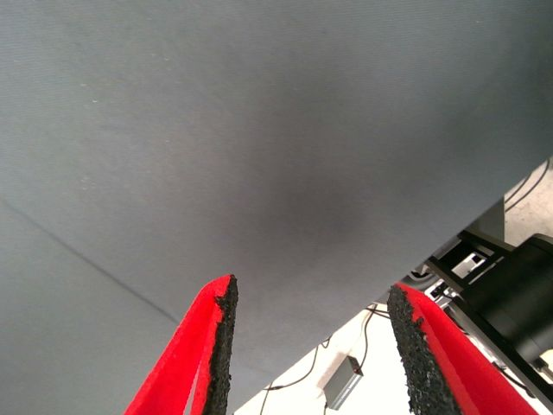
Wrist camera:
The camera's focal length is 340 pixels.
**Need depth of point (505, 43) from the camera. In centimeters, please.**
19.3

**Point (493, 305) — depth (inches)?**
18.3

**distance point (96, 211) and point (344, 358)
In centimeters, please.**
138.8

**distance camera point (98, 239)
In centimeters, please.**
20.2

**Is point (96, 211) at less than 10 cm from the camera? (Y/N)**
N

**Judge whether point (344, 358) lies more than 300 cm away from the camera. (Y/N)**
N

